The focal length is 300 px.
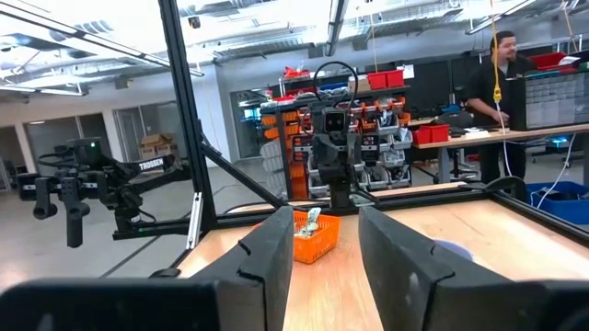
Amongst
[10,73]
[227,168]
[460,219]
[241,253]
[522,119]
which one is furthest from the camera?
[10,73]

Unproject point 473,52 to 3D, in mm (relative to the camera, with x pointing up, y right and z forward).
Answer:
(1697, 2615, 4363)

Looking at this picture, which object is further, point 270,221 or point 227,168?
point 227,168

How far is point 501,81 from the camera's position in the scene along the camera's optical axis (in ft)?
7.383

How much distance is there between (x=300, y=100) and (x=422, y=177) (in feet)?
6.505

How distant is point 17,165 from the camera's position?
15.894ft

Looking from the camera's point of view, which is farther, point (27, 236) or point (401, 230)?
point (27, 236)

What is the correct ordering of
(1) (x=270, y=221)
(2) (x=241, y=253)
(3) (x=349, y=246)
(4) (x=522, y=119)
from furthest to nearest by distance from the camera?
(4) (x=522, y=119) > (3) (x=349, y=246) > (1) (x=270, y=221) > (2) (x=241, y=253)

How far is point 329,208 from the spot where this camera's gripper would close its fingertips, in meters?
0.688

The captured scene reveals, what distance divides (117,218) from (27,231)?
170.25 inches

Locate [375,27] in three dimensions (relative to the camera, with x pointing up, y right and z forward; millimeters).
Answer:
(2207, 1249, 4651)

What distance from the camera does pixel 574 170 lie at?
2.952m

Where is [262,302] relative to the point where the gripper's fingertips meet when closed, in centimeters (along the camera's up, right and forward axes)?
(-0.8, -1.7, -5.2)

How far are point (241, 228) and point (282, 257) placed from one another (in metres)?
0.724

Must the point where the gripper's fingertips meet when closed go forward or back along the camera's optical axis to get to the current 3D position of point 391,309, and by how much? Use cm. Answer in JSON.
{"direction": "back", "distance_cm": 3.1}

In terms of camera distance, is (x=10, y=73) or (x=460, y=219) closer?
(x=460, y=219)

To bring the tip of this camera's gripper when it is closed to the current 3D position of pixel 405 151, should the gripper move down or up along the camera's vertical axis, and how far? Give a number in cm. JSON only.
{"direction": "up", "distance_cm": 14.6}

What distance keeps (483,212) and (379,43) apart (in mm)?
4802

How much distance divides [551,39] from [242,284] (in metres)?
6.296

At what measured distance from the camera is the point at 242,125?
520.4 centimetres

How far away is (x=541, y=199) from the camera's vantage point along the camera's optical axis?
89.66 inches

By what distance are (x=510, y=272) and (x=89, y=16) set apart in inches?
179.74

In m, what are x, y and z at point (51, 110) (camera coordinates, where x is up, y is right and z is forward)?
(0.962, -4.116, 4.977)

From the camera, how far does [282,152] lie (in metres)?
2.597

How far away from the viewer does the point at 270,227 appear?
0.085m

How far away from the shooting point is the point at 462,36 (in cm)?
479.9

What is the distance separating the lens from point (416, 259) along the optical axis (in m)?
0.067
